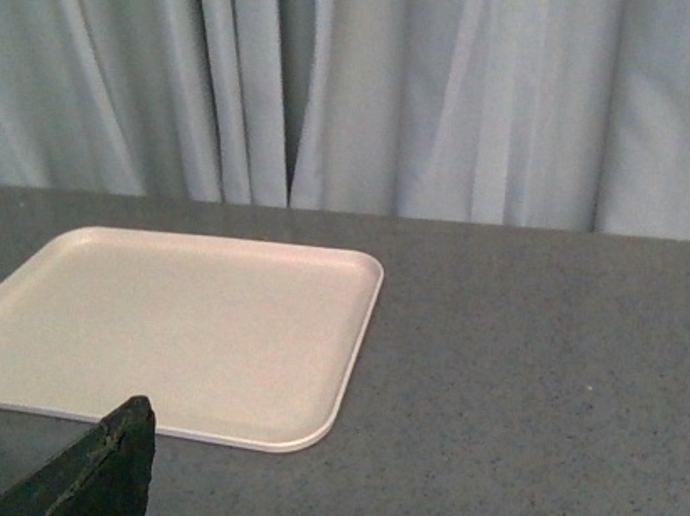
Which would the camera see as farther away: the point at x=96, y=273 or the point at x=470, y=14?
point at x=96, y=273
From where this photo was taken, how far away is the point at x=527, y=355 (centimeters)? Digits only.
47.7
For this image, determine the depth of the point at x=381, y=459. Measure in centimeters. Digits only.
40.1
